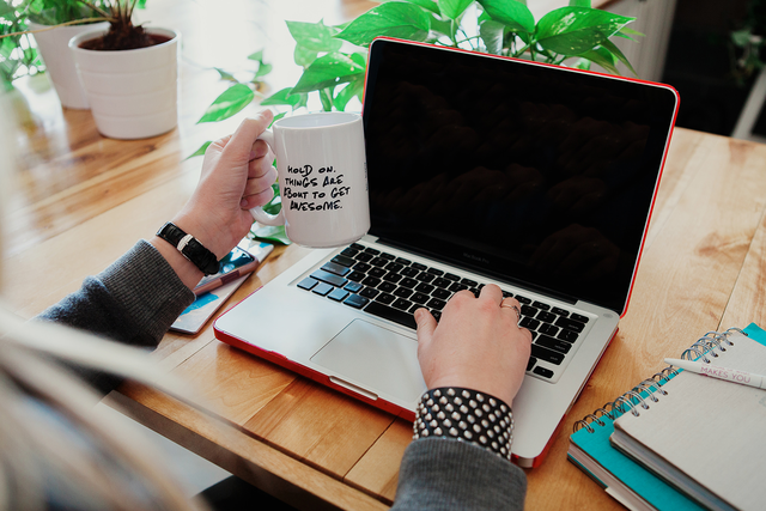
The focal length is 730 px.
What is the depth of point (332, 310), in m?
0.659
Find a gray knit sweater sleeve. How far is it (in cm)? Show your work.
Pixel: (126, 304)
Edges: (83, 329), (175, 272)
Size in pixels = √((175 - 83)² + (329 - 272)²) = 108 px
Physical size ≈ 9.1 cm
Distance = focal length · physical size / size in pixels = 730 · 9.1 / 108 = 61.5 cm
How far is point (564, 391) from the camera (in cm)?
56.5
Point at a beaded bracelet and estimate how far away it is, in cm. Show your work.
Pixel: (466, 419)
Edges: (418, 407), (512, 431)
Size in pixels = √((512 - 418)² + (431 - 407)²) = 97 px
Physical size ≈ 6.8 cm
Distance = focal length · physical size / size in pixels = 730 · 6.8 / 97 = 51.2 cm
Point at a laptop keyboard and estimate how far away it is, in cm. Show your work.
Pixel: (432, 293)
Edges: (312, 272), (578, 339)
Size in pixels = √((578 - 312)² + (339 - 272)²) = 274 px
Physical size ≈ 25.3 cm
Distance = focal length · physical size / size in pixels = 730 · 25.3 / 274 = 67.4 cm
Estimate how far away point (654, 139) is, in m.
0.598
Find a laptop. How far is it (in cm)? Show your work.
Pixel: (476, 225)
Edges: (301, 372), (663, 85)
Size in pixels = √((663 - 301)² + (372 - 85)²) = 462 px
Physical size ≈ 41.5 cm
Distance = focal length · physical size / size in pixels = 730 · 41.5 / 462 = 65.6 cm
